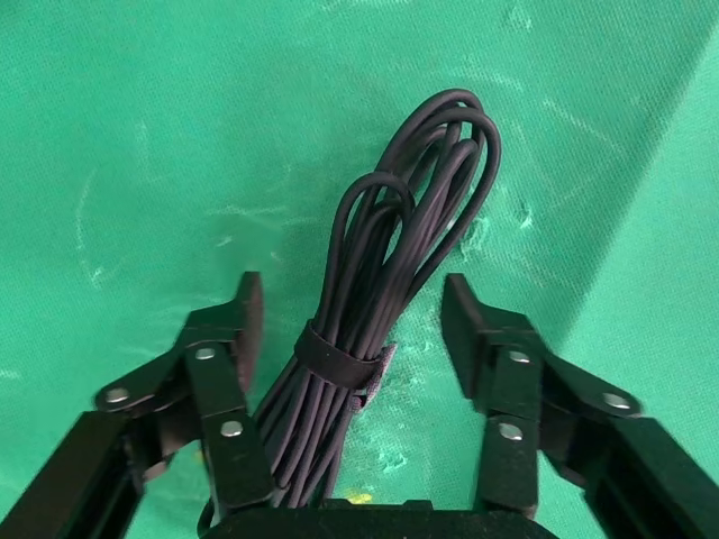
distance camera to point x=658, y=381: 19 cm.
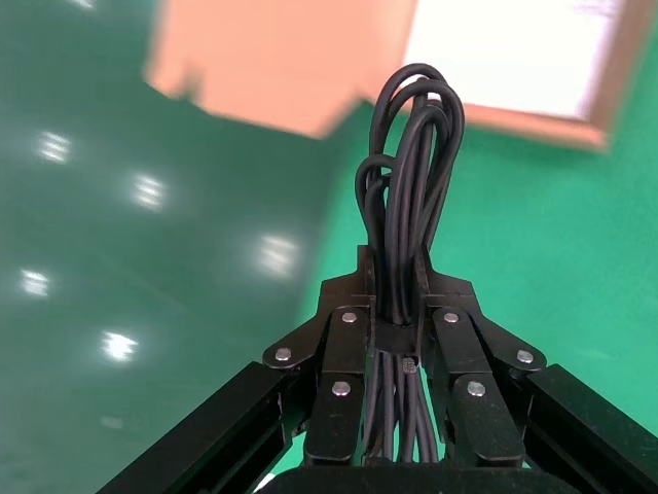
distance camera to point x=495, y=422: 8 cm.
